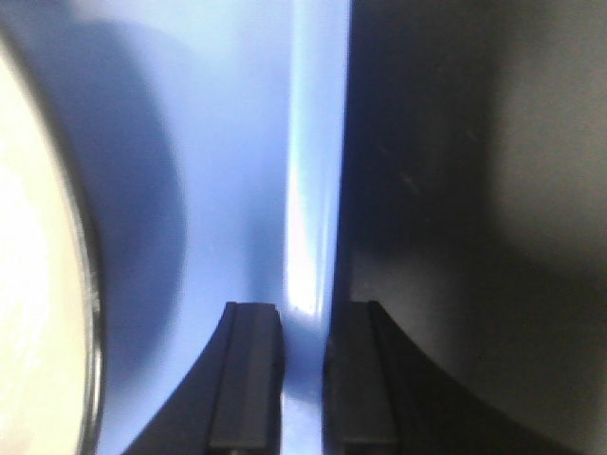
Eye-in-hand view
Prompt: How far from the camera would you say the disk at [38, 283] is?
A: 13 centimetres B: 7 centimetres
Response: A

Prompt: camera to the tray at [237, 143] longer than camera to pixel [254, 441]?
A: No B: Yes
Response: B

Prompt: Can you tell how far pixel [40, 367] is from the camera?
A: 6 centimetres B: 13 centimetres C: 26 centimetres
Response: B

